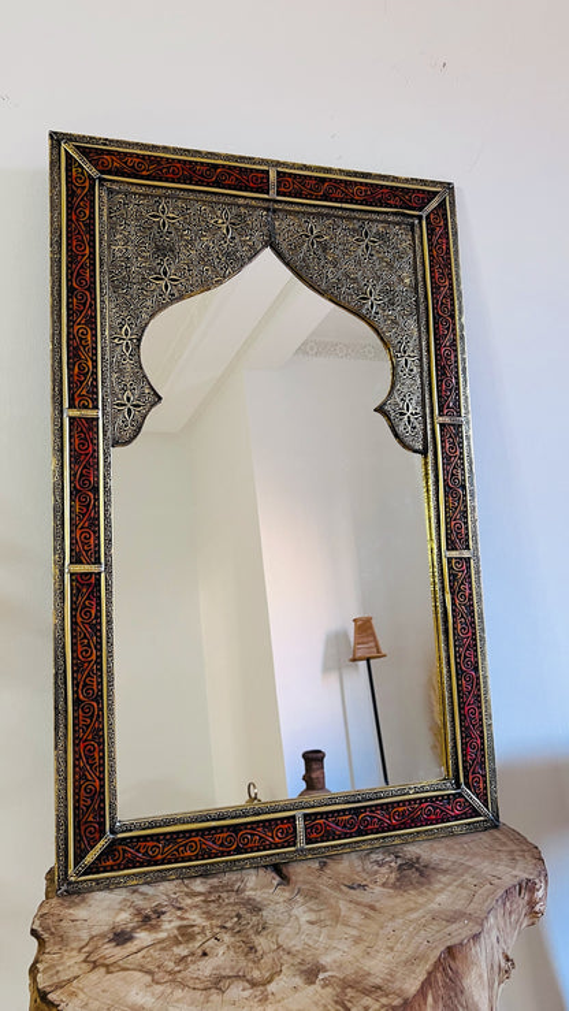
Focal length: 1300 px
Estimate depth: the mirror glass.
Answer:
1.47 metres
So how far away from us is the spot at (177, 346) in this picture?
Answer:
1.47 metres
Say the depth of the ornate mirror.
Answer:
1.48 metres
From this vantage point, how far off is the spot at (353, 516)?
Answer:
1.52 metres
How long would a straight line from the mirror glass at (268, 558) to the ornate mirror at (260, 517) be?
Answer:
0.05 metres
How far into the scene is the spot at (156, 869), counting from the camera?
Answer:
1.35 metres
